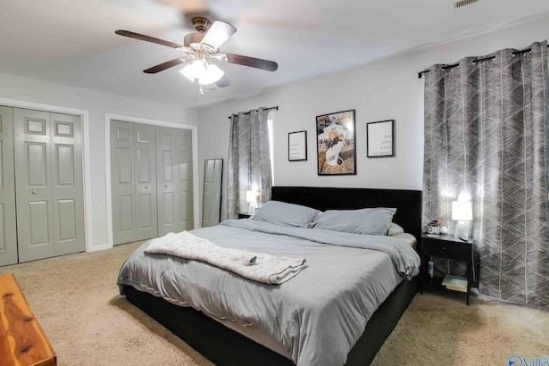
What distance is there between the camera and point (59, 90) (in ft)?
12.7

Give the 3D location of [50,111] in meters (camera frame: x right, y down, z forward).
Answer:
(-3.08, -0.99, 3.81)

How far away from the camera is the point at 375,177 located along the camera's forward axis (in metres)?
3.19

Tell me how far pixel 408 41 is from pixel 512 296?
8.13 ft

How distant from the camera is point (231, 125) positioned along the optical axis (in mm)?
4546

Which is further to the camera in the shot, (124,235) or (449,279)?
(124,235)

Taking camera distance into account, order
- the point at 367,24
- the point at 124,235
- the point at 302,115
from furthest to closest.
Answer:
the point at 124,235, the point at 302,115, the point at 367,24

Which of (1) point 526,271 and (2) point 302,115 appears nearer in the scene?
(1) point 526,271

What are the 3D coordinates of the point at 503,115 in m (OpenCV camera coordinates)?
(1.99, -0.59, 2.38)

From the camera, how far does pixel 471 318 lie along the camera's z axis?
218cm

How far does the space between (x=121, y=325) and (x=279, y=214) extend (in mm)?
1873

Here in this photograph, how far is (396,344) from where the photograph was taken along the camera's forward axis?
187 centimetres

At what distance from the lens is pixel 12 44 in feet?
8.68

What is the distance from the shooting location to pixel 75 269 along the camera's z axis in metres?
3.39

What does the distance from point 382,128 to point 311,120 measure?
954 millimetres

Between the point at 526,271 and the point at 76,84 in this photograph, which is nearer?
the point at 526,271

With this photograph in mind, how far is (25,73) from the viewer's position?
11.3 feet

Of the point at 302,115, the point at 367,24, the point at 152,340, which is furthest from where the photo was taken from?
the point at 302,115

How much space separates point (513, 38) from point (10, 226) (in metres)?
5.86

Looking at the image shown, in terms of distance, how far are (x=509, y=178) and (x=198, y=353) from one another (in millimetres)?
2827

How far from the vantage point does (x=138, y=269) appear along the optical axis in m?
2.22

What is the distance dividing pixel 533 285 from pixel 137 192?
5048 millimetres

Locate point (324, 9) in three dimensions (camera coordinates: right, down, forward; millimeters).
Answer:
(380, -1318, 2093)
